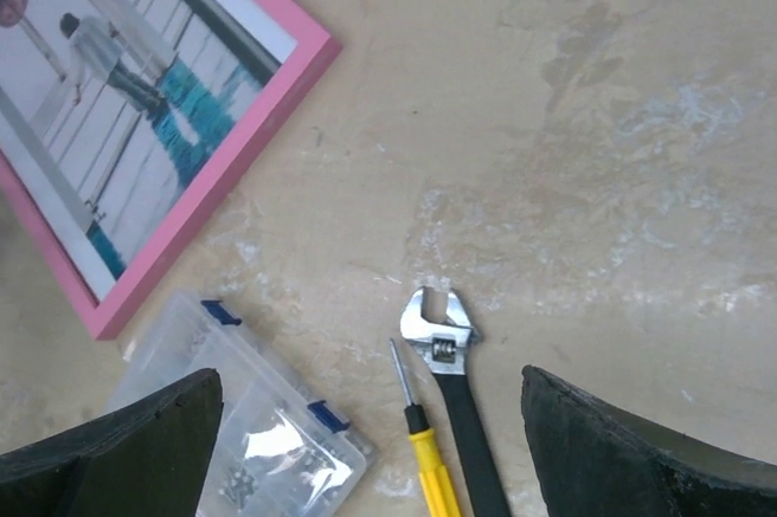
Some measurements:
Input: How far left or right should I steer the arm to line up with the screwdriver? Measure in m.
Output: About 0.04 meters right, I think.
Input: tcp to the wrench along the approach axis, how far
Measure in m.
Output: 0.13 meters along the approach axis.
Input: how much further does the gripper need to advance to be level with the screwdriver
Measure in m.
Output: It's 0.05 meters.
Input: How far do I need to slide sideways to line up with the wrench? Measure in m.
Output: Around 0.05 meters right.
